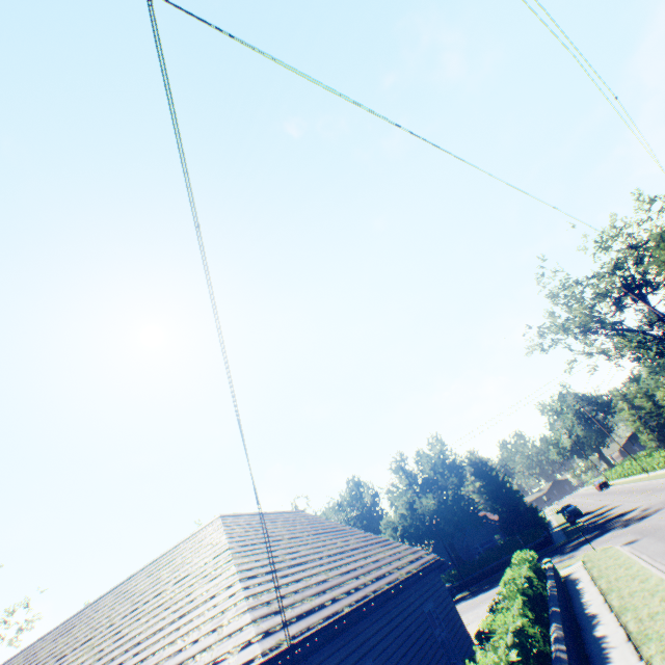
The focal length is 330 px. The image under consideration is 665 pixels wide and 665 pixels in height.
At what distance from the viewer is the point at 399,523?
3716 centimetres

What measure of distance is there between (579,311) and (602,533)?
75.6 feet

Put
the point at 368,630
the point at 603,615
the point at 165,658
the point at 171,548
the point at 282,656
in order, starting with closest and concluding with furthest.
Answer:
the point at 282,656 < the point at 165,658 < the point at 368,630 < the point at 603,615 < the point at 171,548

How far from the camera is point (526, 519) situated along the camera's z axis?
110 feet

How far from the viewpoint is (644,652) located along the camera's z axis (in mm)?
7680

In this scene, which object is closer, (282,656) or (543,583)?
(282,656)

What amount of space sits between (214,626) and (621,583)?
48.8 ft

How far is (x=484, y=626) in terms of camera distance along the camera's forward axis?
844 centimetres

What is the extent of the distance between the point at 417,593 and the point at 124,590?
1072 centimetres

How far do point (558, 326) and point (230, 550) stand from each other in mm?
42267

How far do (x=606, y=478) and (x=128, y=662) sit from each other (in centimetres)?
8957

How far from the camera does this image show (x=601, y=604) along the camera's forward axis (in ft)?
38.2

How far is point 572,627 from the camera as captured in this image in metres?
10.9

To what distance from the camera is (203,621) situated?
6.79m

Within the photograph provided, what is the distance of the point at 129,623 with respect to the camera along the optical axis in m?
9.30

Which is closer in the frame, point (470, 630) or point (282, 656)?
point (282, 656)

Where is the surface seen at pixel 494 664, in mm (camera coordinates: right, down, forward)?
(3001, 6166, 6176)

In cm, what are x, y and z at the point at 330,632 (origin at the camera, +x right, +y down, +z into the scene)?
(-3, 534, 592)

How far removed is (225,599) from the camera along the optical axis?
6.97 meters

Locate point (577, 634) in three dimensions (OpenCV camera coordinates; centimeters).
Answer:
(763, 941, 1037)

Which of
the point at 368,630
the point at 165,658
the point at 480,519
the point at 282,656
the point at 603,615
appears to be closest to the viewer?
the point at 282,656

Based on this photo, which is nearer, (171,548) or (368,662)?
(368,662)

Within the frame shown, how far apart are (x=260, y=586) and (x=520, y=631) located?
21.9 ft
